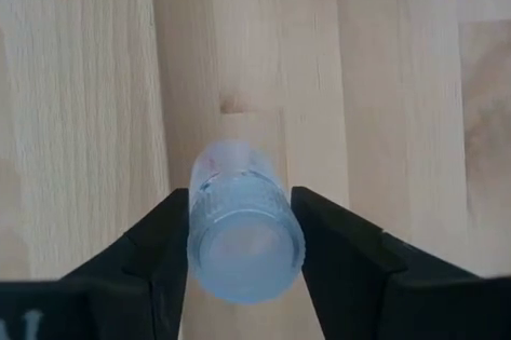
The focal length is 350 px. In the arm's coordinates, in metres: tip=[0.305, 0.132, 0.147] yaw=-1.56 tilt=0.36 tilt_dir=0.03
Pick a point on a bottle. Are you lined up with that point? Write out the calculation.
Bottle: pixel (245, 242)
Going straight down, the gripper lands at: (240, 206)
Gap right in the image ≈ -0.001 m
Gap up in the image ≈ -0.005 m
Image right, in the arm's axes = (cos(yaw), sin(yaw)) = (cos(-1.56), sin(-1.56)) = (0.011, -1.000)
Image up, in the arm's axes = (-sin(yaw), cos(yaw)) = (1.000, 0.011)
Move = gap right × image right + gap up × image up = -0.001 × (0.011, -1.000) + (-0.005) × (1.000, 0.011) = (-0.005, 0.001) m
Goal = tip + move = (0.305, 0.132) + (-0.005, 0.001) = (0.300, 0.133) m
Distance to move = √((-0.005)² + 0.001²) = 0.005 m
Lined up (within 0.02 m)? 0.005 < 0.02, so yes
